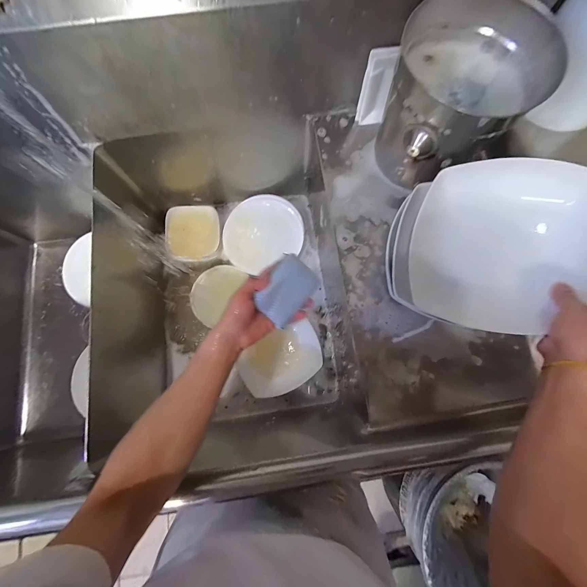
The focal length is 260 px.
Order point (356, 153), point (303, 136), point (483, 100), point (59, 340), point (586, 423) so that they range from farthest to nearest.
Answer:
point (59, 340) → point (303, 136) → point (356, 153) → point (483, 100) → point (586, 423)

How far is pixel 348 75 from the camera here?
19.81 inches

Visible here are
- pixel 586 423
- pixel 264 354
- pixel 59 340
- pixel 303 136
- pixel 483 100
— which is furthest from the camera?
pixel 59 340

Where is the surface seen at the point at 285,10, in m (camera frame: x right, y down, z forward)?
(-0.012, -0.403, 0.374)

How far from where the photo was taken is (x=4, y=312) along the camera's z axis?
0.849 metres

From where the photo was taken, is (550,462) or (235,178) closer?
(550,462)

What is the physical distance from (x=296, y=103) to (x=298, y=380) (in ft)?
2.024

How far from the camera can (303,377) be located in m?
0.668

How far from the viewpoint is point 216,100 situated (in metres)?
0.499

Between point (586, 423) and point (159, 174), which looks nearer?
point (586, 423)

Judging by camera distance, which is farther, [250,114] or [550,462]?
[250,114]

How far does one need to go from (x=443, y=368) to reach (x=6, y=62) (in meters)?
0.827

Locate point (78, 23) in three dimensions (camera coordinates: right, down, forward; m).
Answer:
(-0.283, -0.355, 0.347)

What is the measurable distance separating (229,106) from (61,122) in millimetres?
302

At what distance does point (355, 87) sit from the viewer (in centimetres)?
52.6

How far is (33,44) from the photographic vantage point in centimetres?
36.0

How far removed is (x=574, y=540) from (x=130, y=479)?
0.427 meters

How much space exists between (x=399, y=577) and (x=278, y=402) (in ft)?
2.991

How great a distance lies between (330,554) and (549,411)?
0.269 meters

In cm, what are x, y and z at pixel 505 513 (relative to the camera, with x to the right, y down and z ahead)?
(21.6, 22.5, 26.9)

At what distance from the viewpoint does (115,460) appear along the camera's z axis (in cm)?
29.4

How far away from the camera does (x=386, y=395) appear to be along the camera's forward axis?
0.440 meters

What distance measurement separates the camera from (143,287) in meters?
0.615
